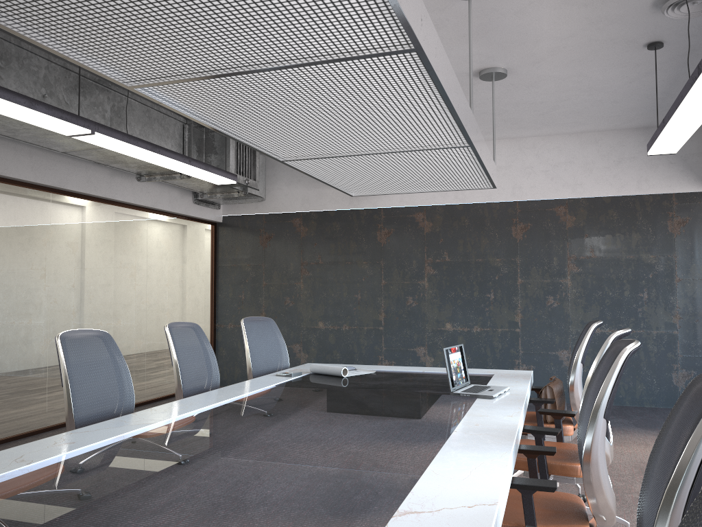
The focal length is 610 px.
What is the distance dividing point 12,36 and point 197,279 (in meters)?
4.49

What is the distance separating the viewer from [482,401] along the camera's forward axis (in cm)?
342

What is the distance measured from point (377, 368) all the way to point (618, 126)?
455cm

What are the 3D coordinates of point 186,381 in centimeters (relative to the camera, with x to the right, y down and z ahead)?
(-109, 78, 403)

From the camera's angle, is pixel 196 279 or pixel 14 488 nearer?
pixel 14 488

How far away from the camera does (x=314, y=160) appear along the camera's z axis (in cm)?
436

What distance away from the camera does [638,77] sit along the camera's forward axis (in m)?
5.64

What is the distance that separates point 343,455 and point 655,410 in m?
6.01

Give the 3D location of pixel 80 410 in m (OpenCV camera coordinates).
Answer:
(-1.39, 0.75, 3.12)

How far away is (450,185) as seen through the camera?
5.41 meters

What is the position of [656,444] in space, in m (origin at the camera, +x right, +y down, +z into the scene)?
(0.82, 0.49, 1.63)

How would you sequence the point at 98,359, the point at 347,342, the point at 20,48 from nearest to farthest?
the point at 98,359, the point at 20,48, the point at 347,342

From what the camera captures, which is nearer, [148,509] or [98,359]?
[148,509]

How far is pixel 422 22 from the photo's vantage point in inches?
92.1

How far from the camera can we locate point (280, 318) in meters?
8.77

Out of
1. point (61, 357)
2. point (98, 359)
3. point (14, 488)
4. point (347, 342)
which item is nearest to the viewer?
point (14, 488)

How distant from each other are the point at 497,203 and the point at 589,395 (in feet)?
18.3

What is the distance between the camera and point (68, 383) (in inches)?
122

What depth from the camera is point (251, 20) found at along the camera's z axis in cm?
213

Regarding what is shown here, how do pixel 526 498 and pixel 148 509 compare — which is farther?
pixel 526 498

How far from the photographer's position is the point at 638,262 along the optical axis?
7324mm

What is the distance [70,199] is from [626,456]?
5.89 m

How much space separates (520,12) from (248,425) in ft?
11.1
